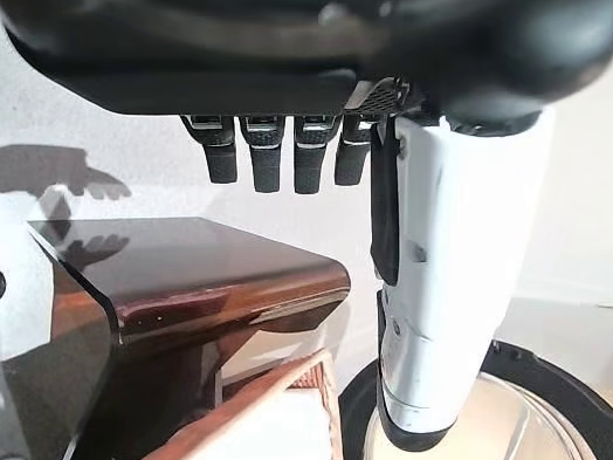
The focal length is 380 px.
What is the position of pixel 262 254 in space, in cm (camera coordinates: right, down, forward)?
(-6.0, 3.4, 50.8)

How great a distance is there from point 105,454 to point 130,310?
0.21 m

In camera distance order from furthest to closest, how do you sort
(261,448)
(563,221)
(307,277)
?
(563,221), (307,277), (261,448)

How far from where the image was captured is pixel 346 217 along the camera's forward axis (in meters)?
1.13

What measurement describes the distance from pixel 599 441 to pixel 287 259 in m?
0.47

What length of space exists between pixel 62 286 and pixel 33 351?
10.2 centimetres

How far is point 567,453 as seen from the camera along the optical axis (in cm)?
51.4

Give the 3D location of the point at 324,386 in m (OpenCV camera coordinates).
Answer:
(0.018, 0.161, 0.393)

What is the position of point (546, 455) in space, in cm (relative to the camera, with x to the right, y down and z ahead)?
(32.6, 30.6, 53.3)

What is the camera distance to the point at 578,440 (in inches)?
20.46

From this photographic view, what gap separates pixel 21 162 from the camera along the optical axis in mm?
541

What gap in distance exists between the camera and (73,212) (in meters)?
0.60

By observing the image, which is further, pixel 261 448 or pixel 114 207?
pixel 114 207

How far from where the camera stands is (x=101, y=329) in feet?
0.99

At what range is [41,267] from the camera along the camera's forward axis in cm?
56.5

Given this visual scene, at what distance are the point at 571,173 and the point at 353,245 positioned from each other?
1.11m

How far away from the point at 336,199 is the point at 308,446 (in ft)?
2.56

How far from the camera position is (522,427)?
58.2cm

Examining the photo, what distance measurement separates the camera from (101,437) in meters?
0.36

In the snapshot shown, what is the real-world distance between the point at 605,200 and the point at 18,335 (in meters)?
1.93

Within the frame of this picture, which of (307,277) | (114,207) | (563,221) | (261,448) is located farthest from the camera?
(563,221)

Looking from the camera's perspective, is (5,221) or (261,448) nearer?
(261,448)
